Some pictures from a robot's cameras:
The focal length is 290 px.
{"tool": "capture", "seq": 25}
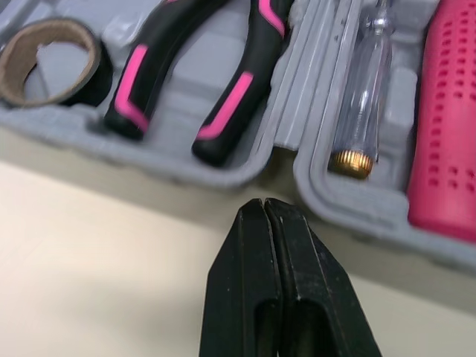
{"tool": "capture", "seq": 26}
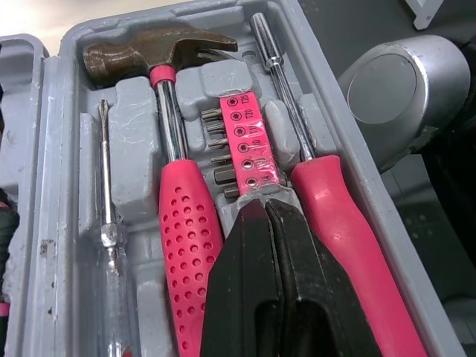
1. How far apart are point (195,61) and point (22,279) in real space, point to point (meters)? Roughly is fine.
0.11 m
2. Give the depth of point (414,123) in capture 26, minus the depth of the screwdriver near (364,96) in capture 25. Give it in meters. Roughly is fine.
0.12 m
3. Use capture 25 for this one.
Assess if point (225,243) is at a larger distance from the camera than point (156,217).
no
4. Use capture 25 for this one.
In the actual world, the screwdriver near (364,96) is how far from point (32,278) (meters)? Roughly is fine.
0.13 m
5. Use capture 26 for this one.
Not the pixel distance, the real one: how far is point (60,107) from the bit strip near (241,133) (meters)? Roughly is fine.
0.07 m
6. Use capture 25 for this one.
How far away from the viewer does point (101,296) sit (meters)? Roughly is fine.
0.09 m
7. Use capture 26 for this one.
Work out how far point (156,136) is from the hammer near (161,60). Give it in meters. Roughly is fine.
0.04 m
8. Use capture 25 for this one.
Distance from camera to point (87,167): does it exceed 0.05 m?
yes
